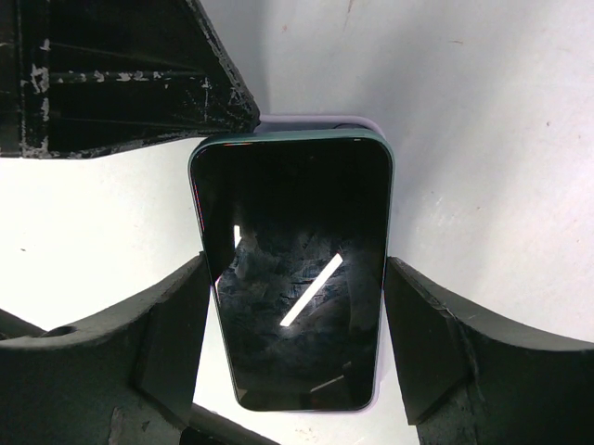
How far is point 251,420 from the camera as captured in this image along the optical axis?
21.2 cm

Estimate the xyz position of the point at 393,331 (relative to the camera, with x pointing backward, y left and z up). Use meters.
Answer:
(-0.132, -0.034, -0.039)

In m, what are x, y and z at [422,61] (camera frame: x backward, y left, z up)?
(-0.149, -0.050, 0.068)

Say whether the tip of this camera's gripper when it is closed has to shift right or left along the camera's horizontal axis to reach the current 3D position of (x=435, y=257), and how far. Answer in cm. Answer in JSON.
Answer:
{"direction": "right", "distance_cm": 6.5}

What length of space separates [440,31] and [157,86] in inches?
4.42

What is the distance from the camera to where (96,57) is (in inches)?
3.70

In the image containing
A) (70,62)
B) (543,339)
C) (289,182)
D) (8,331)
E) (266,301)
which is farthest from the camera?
(8,331)

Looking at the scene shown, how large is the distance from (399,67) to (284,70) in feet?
0.159

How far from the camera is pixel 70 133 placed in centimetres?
9.8

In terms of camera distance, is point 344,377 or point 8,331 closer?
point 344,377

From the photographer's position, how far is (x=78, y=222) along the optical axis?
0.185m

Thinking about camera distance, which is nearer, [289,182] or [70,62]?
[70,62]

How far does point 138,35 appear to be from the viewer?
9.8 centimetres

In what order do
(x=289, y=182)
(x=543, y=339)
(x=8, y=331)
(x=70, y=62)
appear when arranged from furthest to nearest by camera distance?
(x=8, y=331)
(x=289, y=182)
(x=70, y=62)
(x=543, y=339)

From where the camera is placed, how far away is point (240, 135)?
0.436 feet

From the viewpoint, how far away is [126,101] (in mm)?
107

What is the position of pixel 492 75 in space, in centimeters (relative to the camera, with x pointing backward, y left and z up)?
(-14.8, -7.9, 6.2)

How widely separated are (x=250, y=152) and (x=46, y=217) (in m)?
0.129

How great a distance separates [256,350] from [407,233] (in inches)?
3.49

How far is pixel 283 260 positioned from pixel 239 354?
5.4 centimetres

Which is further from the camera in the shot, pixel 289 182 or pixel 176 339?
pixel 289 182

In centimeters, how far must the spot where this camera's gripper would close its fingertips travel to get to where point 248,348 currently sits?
4.8

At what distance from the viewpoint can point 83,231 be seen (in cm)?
18.6

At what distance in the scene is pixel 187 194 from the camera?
0.175 metres

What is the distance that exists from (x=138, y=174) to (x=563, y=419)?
17.7cm

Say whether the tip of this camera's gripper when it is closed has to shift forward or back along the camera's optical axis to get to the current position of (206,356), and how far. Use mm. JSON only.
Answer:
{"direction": "forward", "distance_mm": 52}

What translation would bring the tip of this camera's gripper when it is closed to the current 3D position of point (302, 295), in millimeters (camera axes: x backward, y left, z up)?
(-3, -2, -13)
